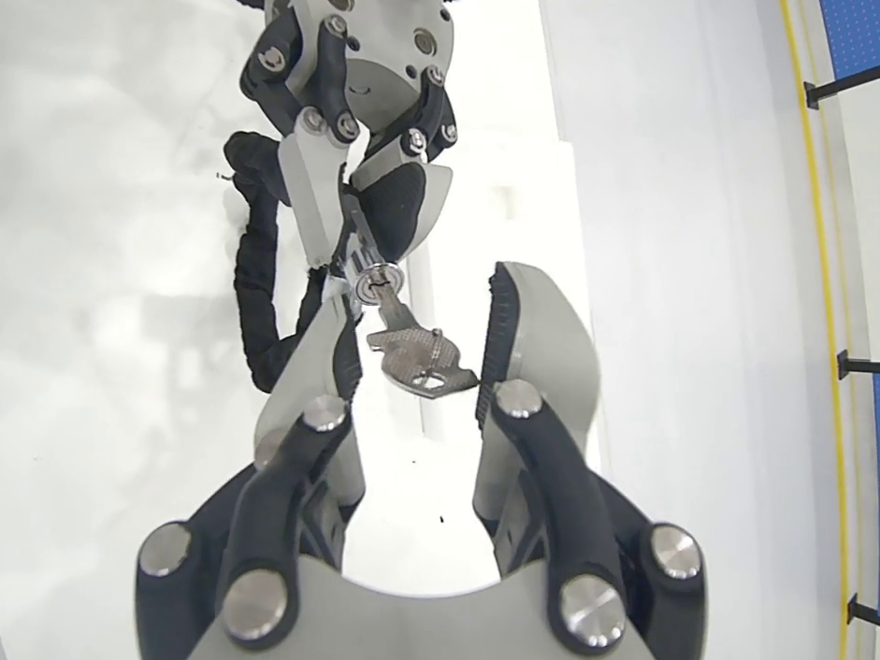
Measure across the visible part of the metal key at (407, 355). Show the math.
Physical size: about 1.6 cm
Edges: (388, 377), (431, 330)
Size in the image = sqrt((431 - 388)^2 + (377 - 330)^2) = 64 px
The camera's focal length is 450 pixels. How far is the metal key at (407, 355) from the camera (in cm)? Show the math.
Distance = focal length * physical size / size in the image = 450 * 1.6 / 64 = 11.2 cm
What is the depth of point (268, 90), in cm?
15.6
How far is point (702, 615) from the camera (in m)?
0.062
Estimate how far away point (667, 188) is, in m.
1.699
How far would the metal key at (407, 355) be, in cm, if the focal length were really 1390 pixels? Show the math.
Distance = focal length * physical size / size in the image = 1390 * 1.6 / 64 = 34.8 cm
